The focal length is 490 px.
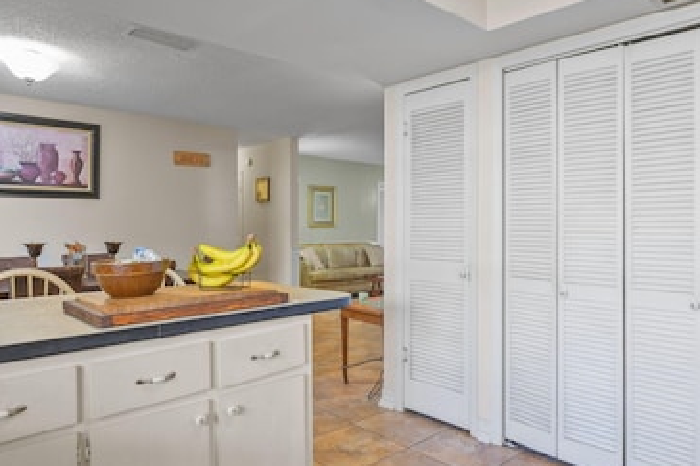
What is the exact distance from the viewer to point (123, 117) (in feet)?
17.1

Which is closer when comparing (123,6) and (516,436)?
(123,6)

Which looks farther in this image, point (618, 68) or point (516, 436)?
point (516, 436)

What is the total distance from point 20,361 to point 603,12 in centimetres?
241

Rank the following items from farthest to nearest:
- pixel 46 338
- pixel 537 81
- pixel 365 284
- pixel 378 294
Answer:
pixel 365 284, pixel 378 294, pixel 537 81, pixel 46 338

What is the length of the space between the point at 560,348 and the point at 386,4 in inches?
70.3

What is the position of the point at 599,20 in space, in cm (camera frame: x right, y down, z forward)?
(109, -93, 211)

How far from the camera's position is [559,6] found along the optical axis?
6.62 feet

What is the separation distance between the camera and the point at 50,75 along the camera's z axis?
398 centimetres

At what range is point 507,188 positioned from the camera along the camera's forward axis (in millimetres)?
2597

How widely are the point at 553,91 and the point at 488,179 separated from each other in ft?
1.80

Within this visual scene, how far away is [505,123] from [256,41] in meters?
1.34

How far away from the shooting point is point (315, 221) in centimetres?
895

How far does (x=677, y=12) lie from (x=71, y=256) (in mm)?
4169

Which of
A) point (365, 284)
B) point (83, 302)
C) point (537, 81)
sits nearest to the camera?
point (83, 302)

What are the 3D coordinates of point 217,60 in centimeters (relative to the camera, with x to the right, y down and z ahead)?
(-95, -125, 358)

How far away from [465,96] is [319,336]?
320 centimetres

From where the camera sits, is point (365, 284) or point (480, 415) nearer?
point (480, 415)

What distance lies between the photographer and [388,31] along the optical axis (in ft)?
7.48

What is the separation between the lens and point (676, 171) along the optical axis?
2.00 m

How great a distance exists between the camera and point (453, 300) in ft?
9.32

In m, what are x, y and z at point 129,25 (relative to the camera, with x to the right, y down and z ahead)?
(-1.31, -1.24, 2.98)

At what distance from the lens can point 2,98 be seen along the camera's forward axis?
4.50 metres
